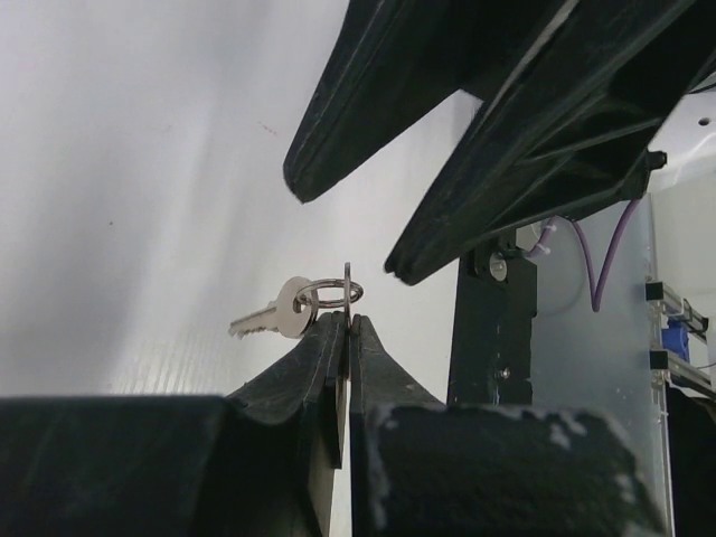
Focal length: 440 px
Where does the small silvery key at (289, 313) sit, left or right, with respect to the gripper?
Answer:
left
From this vantage point, how far off is the small silvery key at (289, 313), in meters?
Answer:
0.142
